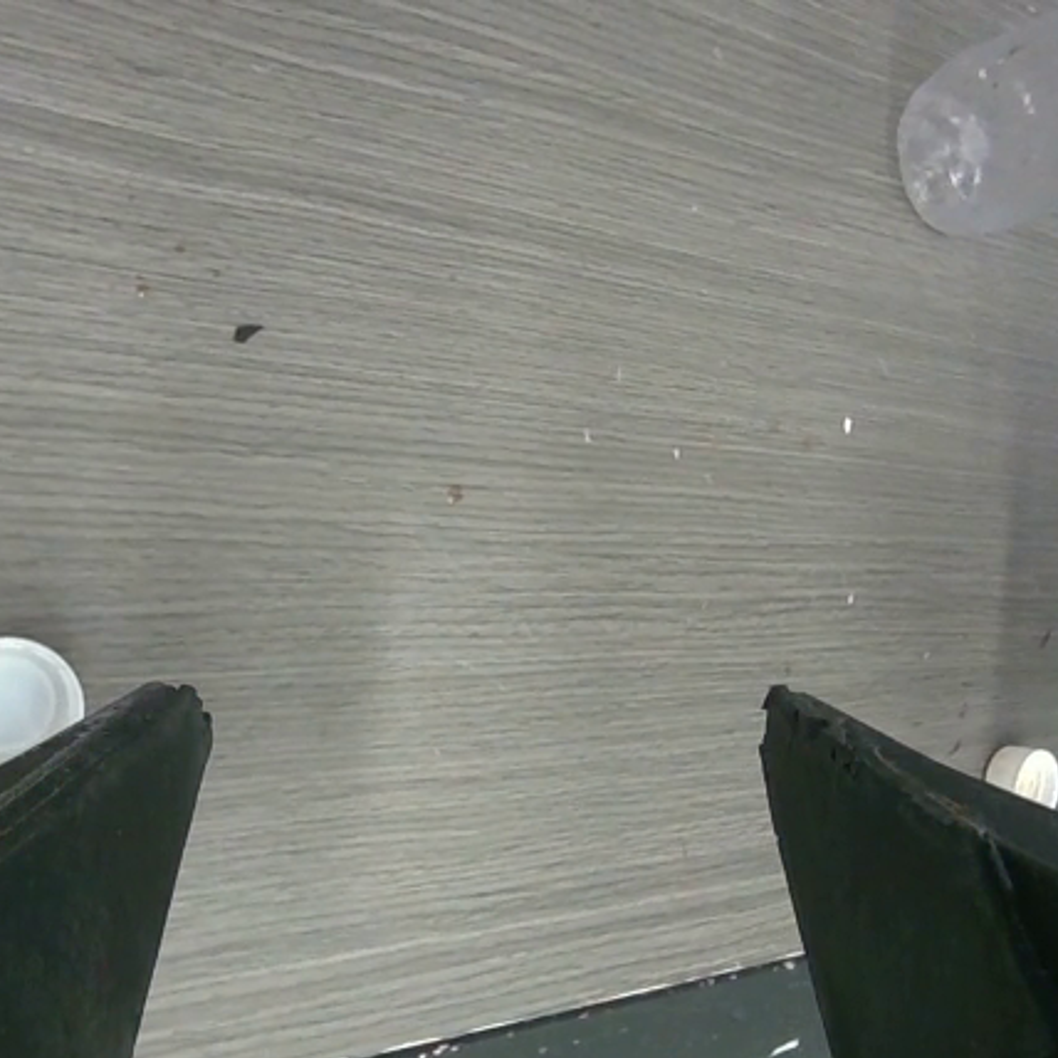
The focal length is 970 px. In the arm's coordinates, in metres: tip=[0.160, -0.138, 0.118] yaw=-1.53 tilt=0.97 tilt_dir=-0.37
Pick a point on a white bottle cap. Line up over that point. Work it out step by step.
White bottle cap: at (1024, 772)
Going straight down, the gripper lands at: (266, 666)
Error right in the image ≈ 0.304 m
Error up in the image ≈ -0.056 m
Image right, in the arm's axes = (cos(yaw), sin(yaw)) = (cos(-1.53), sin(-1.53)) = (0.041, -0.999)
Image up, in the arm's axes = (-sin(yaw), cos(yaw)) = (0.999, 0.041)
Move = error right × image right + error up × image up = 0.304 × (0.041, -0.999) + (-0.056) × (0.999, 0.041) = (-0.043, -0.306) m
New position = tip + move = (0.160, -0.138) + (-0.043, -0.306) = (0.117, -0.444) m
Length of the move = √((-0.043)² + (-0.306)²) = 0.309 m
Already lined up (within 0.02 m)? 0.309 ≥ 0.02, so no
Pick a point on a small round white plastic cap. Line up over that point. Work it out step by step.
Small round white plastic cap: at (1, 693)
Going straight down, the gripper lands at: (266, 666)
Error right in the image ≈ -0.061 m
Error up in the image ≈ -0.002 m
Image right, in the arm's axes = (cos(yaw), sin(yaw)) = (cos(-1.53), sin(-1.53)) = (0.041, -0.999)
Image up, in the arm's axes = (-sin(yaw), cos(yaw)) = (0.999, 0.041)
Move = error right × image right + error up × image up = -0.061 × (0.041, -0.999) + (-0.002) × (0.999, 0.041) = (-0.004, 0.061) m
New position = tip + move = (0.160, -0.138) + (-0.004, 0.061) = (0.156, -0.077) m
Length of the move = √((-0.004)² + 0.061²) = 0.061 m
Already lined up (within 0.02 m)? 0.061 ≥ 0.02, so no
